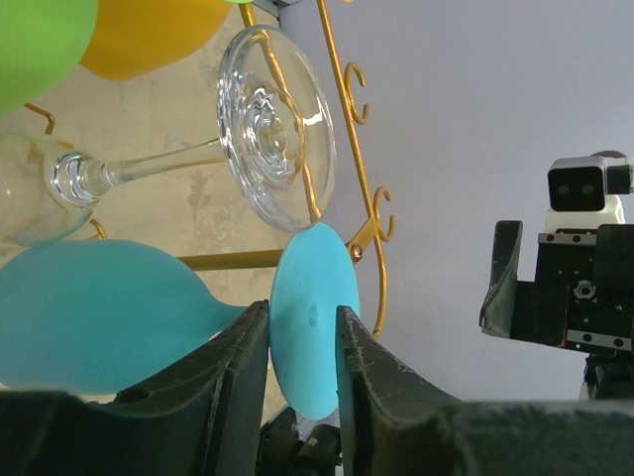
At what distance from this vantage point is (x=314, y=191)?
16.5 centimetres

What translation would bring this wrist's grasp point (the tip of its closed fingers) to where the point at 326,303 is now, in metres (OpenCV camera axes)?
(0.009, 0.001, 0.023)

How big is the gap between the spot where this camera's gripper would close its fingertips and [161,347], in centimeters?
7.2

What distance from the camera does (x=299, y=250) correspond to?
0.154 metres

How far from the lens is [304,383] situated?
0.494 ft

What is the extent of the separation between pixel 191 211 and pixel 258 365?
0.499m

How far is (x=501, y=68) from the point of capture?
2.333 ft

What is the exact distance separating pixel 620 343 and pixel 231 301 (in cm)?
48.8

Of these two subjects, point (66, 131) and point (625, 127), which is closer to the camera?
point (66, 131)

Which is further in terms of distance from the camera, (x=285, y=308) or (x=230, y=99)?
(x=285, y=308)

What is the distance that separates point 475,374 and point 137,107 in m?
0.717

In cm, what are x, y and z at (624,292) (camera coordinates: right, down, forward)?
(23.7, 4.2, 31.9)

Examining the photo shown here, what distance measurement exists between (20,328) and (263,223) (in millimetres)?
545

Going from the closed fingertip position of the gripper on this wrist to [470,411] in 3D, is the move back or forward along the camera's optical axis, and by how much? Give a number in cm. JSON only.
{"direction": "back", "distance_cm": 11.6}

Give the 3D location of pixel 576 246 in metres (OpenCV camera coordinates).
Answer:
(0.217, 0.007, 0.348)

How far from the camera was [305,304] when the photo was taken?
155mm

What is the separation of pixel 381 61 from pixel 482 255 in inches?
15.97

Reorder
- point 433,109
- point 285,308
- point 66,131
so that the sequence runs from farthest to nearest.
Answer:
point 433,109
point 66,131
point 285,308

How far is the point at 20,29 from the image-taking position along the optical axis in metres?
0.155

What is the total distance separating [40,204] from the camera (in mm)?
199

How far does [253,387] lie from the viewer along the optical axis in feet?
0.348

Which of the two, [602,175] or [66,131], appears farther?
[66,131]

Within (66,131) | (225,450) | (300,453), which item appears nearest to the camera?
(225,450)

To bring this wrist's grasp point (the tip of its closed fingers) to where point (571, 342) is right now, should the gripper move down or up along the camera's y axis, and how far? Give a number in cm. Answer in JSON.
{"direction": "down", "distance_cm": 5.8}

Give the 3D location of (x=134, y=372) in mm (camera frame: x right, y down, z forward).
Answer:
(-78, 57, 182)

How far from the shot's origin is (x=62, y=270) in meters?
0.197

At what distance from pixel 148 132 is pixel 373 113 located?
44.6 centimetres
